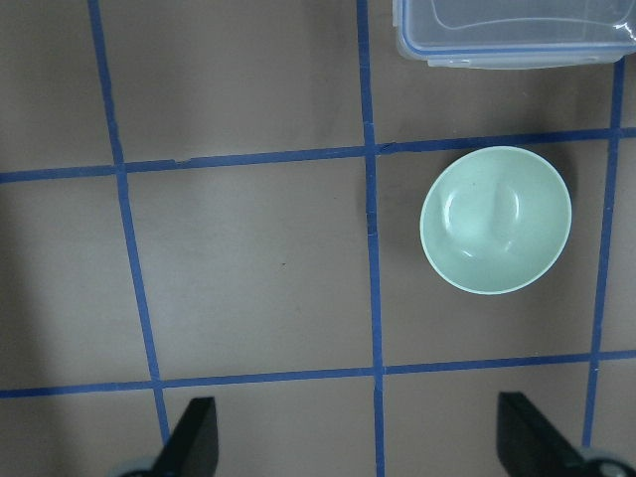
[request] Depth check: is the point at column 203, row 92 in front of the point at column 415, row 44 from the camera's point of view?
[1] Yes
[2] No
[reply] [2]
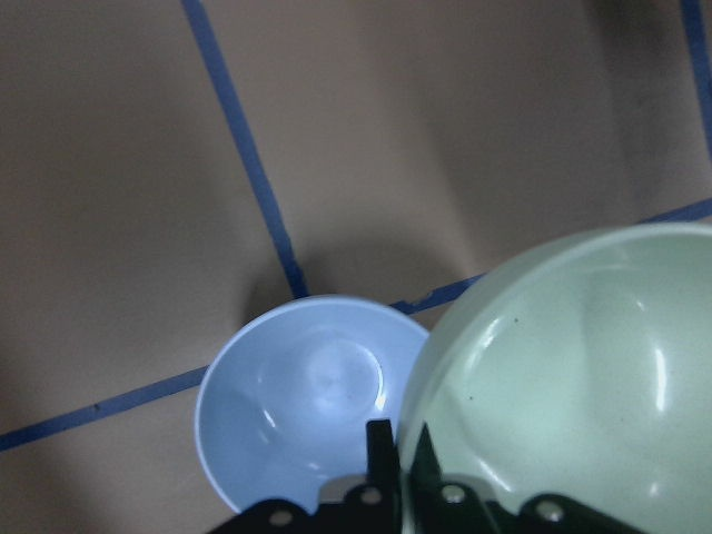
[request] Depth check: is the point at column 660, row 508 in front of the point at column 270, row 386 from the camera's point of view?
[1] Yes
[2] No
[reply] [1]
